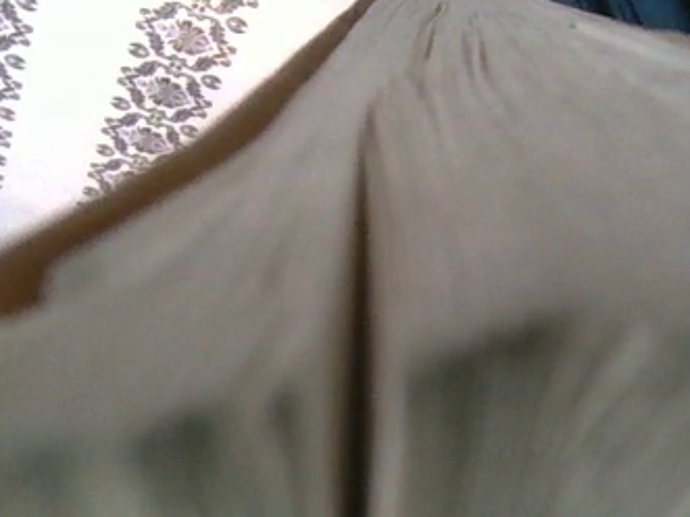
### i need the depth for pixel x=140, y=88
68.0 cm

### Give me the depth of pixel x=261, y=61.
64.2 cm

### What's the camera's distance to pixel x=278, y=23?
61.5 cm

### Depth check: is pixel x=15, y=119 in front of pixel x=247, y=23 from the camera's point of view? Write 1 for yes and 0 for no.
0

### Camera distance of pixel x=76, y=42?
65.2 cm

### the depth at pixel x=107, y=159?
74.6 cm

